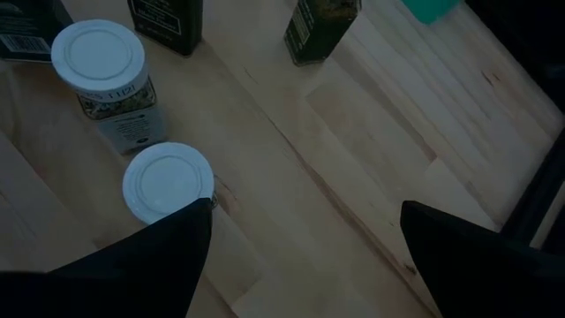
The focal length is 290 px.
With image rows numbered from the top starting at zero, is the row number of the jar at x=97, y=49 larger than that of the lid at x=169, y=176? no
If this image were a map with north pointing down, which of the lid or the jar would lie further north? the lid
